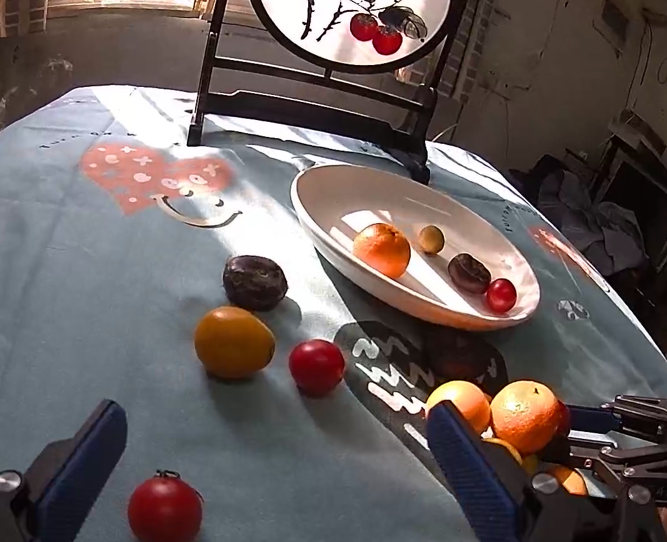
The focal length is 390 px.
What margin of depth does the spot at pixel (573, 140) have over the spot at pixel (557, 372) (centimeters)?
107.8
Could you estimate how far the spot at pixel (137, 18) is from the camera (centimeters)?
81.4
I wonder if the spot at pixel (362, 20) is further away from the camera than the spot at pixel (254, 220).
Yes
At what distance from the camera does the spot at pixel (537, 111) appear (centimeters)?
131.1
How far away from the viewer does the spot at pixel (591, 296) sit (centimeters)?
45.1
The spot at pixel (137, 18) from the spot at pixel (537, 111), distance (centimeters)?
145.7
